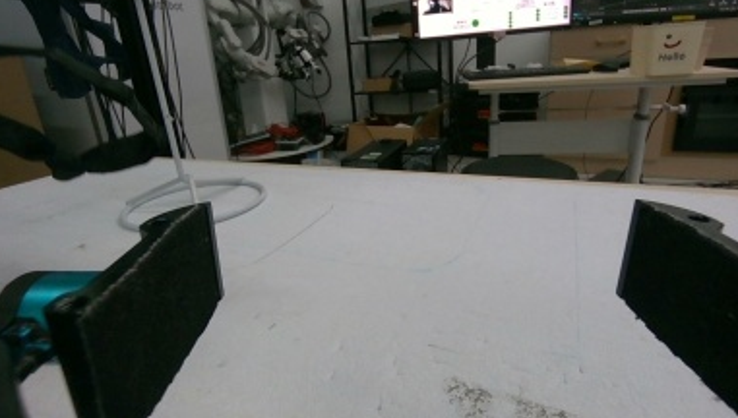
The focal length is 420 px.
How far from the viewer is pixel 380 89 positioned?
2968 mm

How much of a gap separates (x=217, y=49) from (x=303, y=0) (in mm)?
829

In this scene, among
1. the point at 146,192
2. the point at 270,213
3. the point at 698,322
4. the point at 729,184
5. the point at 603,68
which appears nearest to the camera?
the point at 698,322

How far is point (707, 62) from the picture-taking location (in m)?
1.98

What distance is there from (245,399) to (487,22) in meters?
1.73

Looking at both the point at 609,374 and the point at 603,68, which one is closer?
the point at 609,374

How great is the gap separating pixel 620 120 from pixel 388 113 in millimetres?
1752

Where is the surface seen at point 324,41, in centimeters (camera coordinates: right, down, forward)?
(-33.7, -127.7, 317.9)

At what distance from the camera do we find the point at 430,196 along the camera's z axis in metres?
0.39

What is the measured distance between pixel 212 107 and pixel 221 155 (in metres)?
0.28

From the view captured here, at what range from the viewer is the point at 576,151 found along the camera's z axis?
5.905 feet

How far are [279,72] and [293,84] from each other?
33.0 cm

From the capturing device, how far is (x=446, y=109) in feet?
9.22

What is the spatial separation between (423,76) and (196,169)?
2.55 m

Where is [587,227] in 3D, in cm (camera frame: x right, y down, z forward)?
(16.1, 1.3, 30.7)

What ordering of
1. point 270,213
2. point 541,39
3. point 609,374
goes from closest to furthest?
point 609,374
point 270,213
point 541,39

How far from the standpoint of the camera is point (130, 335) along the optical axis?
6.5 centimetres

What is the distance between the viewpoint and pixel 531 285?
0.799ft

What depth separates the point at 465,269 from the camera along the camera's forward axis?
0.869 ft

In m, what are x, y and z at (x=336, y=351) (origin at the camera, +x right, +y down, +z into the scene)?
(-0.016, 0.069, 0.204)

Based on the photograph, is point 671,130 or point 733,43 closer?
point 733,43

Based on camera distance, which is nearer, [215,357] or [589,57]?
[215,357]

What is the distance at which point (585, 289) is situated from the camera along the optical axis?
23.5 centimetres
